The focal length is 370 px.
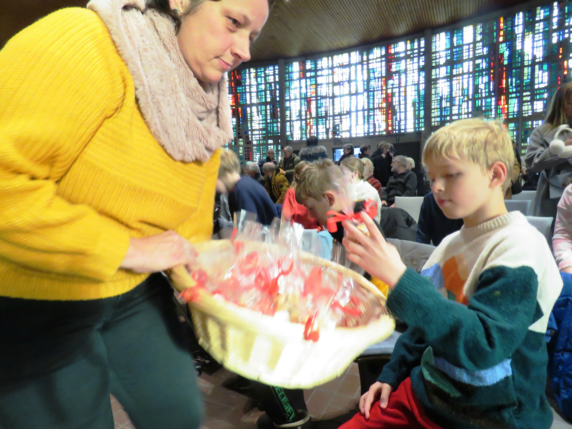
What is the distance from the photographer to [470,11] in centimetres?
1015

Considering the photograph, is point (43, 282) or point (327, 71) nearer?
point (43, 282)

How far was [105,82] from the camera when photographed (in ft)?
2.35

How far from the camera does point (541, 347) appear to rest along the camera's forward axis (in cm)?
108

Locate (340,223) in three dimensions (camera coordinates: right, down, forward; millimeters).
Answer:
(257, 43, 1761)

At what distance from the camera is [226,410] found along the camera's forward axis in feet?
7.73

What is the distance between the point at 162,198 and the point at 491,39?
11.9 m

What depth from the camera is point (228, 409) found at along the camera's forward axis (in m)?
2.37

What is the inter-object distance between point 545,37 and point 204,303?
11699 mm

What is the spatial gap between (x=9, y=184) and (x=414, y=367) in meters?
1.27

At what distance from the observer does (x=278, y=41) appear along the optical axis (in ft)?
39.3

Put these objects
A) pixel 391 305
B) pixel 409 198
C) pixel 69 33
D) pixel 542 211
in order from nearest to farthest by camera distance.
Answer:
pixel 69 33, pixel 391 305, pixel 542 211, pixel 409 198

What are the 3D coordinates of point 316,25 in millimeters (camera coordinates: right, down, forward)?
(884, -5541, 10914)

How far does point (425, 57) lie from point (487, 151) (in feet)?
39.3

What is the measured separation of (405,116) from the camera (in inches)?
477

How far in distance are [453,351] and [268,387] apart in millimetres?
1139

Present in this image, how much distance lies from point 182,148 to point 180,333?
0.56 m

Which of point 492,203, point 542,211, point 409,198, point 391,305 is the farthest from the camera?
point 409,198

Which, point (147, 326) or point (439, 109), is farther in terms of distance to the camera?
point (439, 109)

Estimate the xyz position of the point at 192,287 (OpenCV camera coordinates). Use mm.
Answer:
(-194, 152, 772)

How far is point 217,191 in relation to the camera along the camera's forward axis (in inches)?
141

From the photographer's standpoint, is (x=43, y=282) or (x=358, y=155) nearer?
(x=43, y=282)

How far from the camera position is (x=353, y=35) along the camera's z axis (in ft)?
38.7
